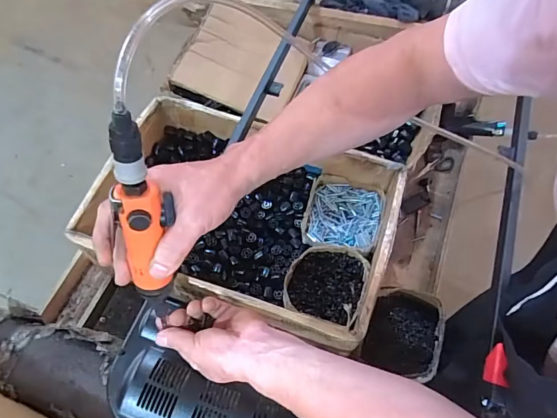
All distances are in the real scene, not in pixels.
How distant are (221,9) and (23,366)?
825 mm

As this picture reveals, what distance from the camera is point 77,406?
54.3 cm

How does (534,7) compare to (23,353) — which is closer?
(534,7)

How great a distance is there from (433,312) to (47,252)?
59.61 inches

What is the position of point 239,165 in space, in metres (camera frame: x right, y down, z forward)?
(-0.038, -0.042, 0.399)

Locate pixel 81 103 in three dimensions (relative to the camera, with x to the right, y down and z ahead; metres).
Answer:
(-0.923, -0.494, 1.925)

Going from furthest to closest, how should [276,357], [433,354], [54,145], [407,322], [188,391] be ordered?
[54,145], [407,322], [433,354], [188,391], [276,357]

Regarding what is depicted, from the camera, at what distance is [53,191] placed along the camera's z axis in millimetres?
1734

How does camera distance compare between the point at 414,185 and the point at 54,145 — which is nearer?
the point at 414,185

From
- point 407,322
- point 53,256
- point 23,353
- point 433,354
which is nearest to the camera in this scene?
point 23,353

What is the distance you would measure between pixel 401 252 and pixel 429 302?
0.550ft

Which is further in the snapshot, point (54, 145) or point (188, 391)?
point (54, 145)

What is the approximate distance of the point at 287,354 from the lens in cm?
42.2

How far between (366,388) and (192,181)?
259 mm

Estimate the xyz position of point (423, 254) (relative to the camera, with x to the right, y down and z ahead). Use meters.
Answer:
(0.322, 0.101, 0.896)

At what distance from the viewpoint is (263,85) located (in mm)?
760

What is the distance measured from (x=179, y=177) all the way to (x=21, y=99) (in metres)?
1.976

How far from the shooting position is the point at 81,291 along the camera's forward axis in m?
0.860

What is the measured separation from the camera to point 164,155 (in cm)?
84.9

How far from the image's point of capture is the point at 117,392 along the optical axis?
50.2 cm

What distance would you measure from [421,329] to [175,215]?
0.564 m

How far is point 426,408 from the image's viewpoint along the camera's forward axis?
364 mm

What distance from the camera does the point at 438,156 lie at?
1021mm
